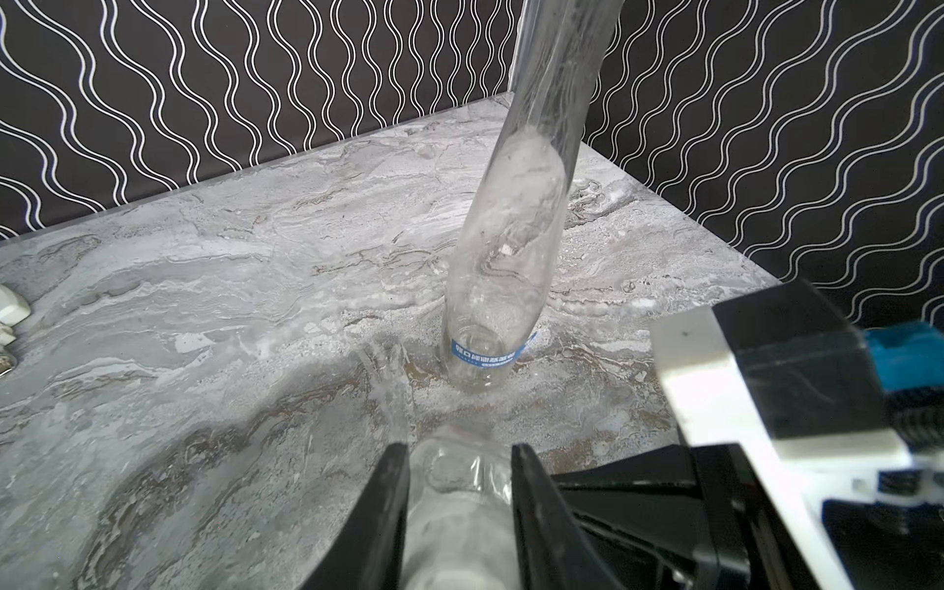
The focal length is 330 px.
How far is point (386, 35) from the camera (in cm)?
51.8
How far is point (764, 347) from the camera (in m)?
0.085
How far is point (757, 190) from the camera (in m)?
0.482
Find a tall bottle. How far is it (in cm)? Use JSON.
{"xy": [503, 261], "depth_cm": 19.5}
